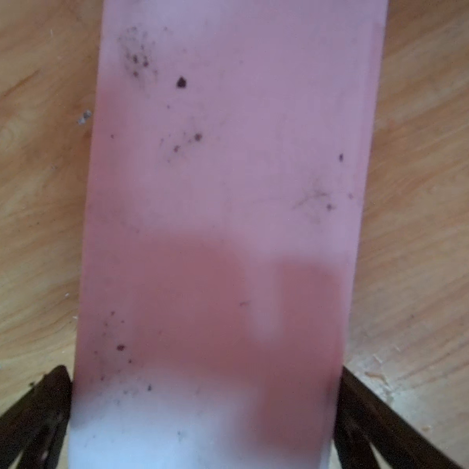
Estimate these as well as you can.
side shift to align with the pink box @ 218,182 (centimetres) = right 0.7
Wrist-cam up/down from the gripper axis toward the pink box @ 218,182 = up
TCP approach distance the pink box @ 218,182 (centimetres) = 1.3
